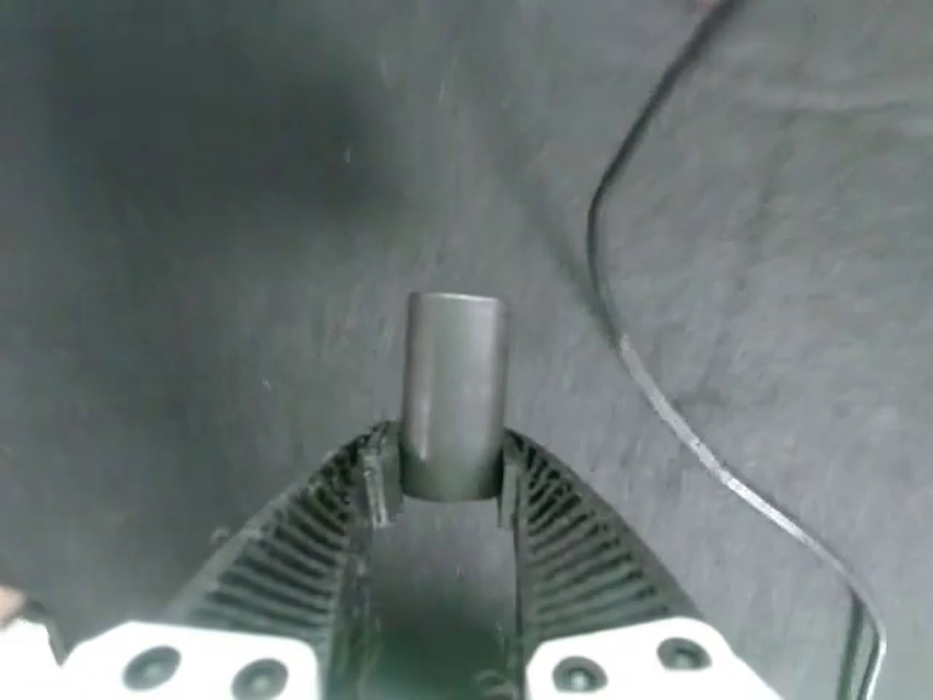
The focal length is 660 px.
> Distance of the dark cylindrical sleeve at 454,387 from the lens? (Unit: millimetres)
118 millimetres.
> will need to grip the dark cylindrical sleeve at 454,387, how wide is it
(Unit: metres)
0.019 metres.
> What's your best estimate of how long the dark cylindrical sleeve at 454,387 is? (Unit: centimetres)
3.8 centimetres.
